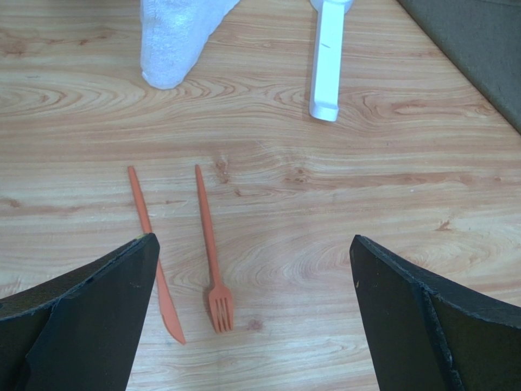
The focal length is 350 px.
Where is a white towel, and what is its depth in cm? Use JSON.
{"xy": [179, 20], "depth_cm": 27.4}
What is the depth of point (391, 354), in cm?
10.5
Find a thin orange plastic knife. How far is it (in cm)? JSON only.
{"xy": [167, 310], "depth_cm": 35.2}
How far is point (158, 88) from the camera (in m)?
0.389
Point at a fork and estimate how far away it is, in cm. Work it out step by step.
Location: (220, 297)
Endpoints: (196, 164), (226, 331)
Apparent size = √((226 − 196)² + (331 − 164)²) = 170 px
True size ≈ 17.8 cm
Depth = focal length × true size ÷ apparent size = 350 × 17.8 ÷ 170 = 36.6 cm
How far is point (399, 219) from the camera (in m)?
0.425
